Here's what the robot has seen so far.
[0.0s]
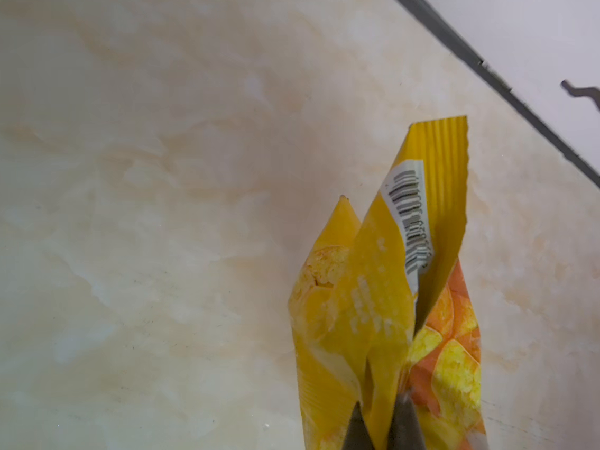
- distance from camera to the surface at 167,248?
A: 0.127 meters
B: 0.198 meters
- B
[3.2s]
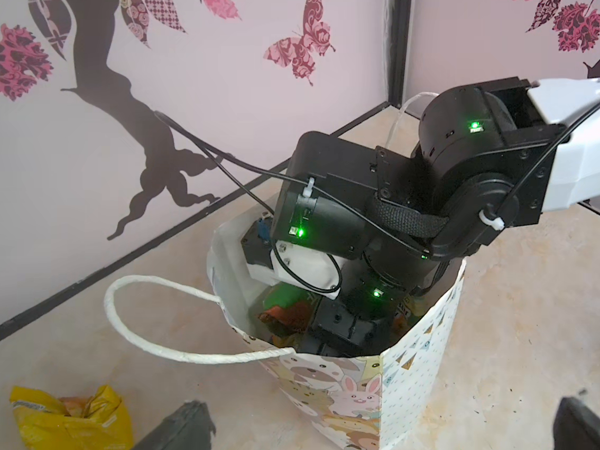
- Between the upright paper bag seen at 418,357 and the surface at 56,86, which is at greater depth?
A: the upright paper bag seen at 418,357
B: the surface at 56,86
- B
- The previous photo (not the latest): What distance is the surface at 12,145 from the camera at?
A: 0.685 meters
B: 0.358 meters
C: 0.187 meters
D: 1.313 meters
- C
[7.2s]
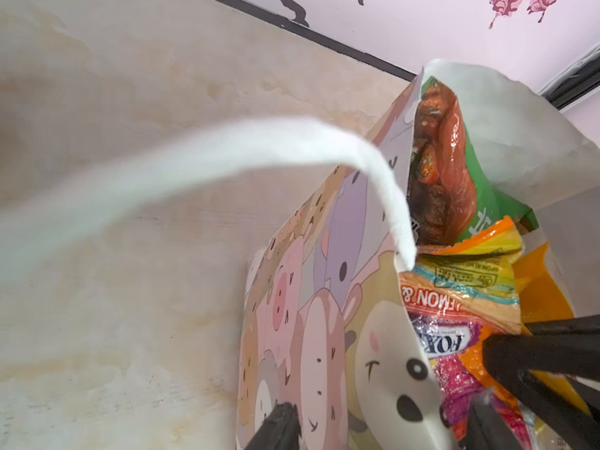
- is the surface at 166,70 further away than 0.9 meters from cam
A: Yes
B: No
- B
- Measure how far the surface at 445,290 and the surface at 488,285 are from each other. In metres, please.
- 0.018 meters
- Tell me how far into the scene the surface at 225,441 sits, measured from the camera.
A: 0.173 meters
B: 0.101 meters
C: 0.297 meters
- C
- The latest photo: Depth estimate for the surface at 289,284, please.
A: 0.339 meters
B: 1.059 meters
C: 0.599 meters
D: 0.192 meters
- D
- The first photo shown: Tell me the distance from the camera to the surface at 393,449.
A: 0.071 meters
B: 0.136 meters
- A
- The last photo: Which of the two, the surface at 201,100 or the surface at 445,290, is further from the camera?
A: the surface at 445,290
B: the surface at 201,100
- B
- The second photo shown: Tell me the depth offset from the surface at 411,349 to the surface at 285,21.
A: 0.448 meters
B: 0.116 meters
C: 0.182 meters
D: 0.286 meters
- A
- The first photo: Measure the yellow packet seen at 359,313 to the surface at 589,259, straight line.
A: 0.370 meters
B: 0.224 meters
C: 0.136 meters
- A
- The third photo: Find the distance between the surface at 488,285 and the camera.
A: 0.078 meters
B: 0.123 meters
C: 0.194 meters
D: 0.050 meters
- B
